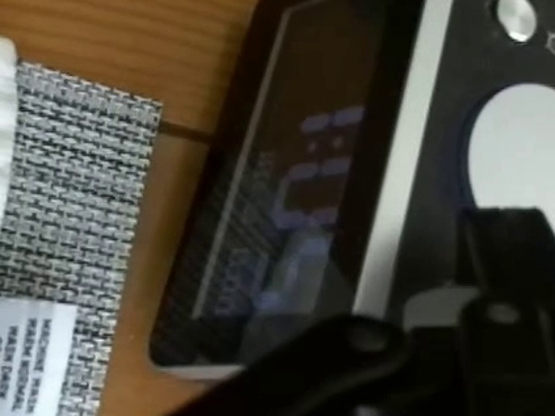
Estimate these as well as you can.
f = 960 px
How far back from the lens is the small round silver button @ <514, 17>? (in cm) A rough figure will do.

19 cm

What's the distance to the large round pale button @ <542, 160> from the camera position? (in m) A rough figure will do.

0.19 m

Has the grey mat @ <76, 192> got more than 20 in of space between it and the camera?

No

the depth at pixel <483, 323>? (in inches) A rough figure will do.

5 in

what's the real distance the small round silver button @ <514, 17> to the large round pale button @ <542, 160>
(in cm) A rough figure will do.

3 cm

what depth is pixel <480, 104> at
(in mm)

187 mm

